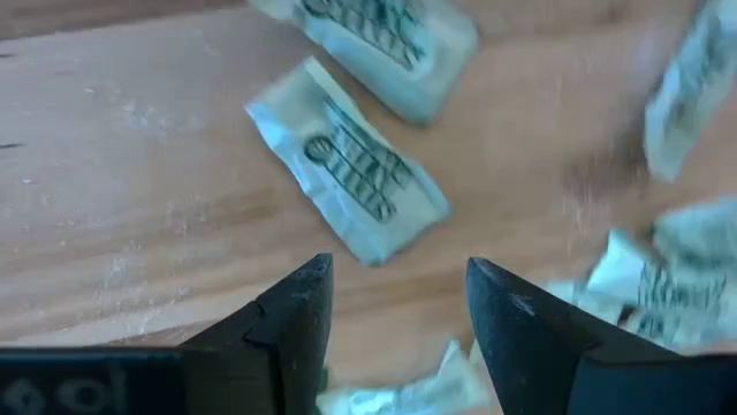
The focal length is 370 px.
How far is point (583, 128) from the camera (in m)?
0.119
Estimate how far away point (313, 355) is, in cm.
8.3
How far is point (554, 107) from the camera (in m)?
0.115
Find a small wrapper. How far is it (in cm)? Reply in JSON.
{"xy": [374, 194], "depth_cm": 11.1}
